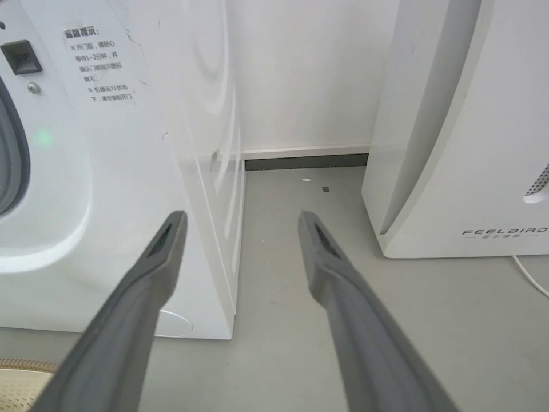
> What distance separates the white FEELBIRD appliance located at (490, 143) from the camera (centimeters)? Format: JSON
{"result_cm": 40.0}
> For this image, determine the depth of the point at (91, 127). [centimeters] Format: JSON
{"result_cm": 19.5}
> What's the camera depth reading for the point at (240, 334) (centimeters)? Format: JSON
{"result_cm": 51.1}
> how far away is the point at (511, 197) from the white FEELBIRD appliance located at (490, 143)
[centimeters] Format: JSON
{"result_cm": 13.1}
